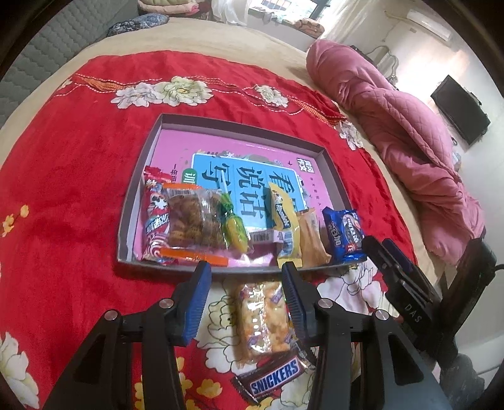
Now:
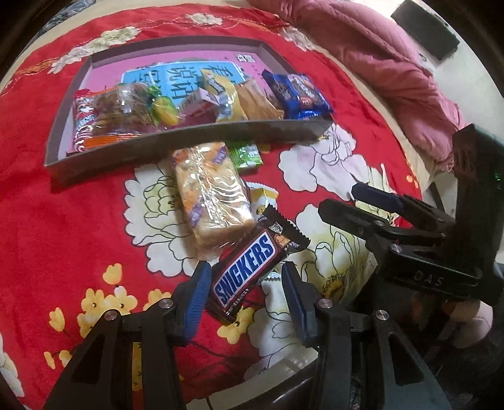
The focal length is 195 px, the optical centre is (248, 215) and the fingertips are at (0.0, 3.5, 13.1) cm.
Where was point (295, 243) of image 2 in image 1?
[313, 365]
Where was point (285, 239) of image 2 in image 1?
[307, 363]
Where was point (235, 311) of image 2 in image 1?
[261, 399]
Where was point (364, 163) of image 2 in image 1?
[379, 289]
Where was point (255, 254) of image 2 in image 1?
[286, 371]
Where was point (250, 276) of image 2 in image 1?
[279, 383]
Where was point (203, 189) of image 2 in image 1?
[260, 322]
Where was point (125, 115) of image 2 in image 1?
[204, 235]
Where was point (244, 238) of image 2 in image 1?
[280, 358]
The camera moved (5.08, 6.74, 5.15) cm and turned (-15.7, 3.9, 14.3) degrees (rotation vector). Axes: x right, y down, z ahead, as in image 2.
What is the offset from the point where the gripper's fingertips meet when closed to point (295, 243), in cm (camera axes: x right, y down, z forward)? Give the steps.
In image 1: (313, 365)
Lens distortion: too large to triangulate
Estimated depth ≈ 13.2 cm
Right of the camera = (x − centre x) × depth / focal length = (295 − 248) × 13.2 / 195 = 3.2 cm
Down from the camera = (y − centre y) × depth / focal length = (243 − 215) × 13.2 / 195 = 1.9 cm
From the fingertips = (right, down, depth) − fingertips = (3.2, 1.9, 13.2) − (0.0, 3.5, 13.1) = (3.2, -1.6, 0.1) cm
Between the fingers? maybe
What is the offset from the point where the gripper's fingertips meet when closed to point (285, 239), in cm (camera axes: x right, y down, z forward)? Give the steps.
In image 1: (307, 363)
Lens distortion: too large to triangulate
Estimated depth ≈ 13.1 cm
Right of the camera = (x − centre x) × depth / focal length = (285 − 248) × 13.1 / 195 = 2.5 cm
Down from the camera = (y − centre y) × depth / focal length = (239 − 215) × 13.1 / 195 = 1.6 cm
From the fingertips = (right, down, depth) − fingertips = (2.5, 1.6, 13.1) − (0.0, 3.5, 13.1) = (2.5, -1.9, 0.0) cm
Between the fingers? no
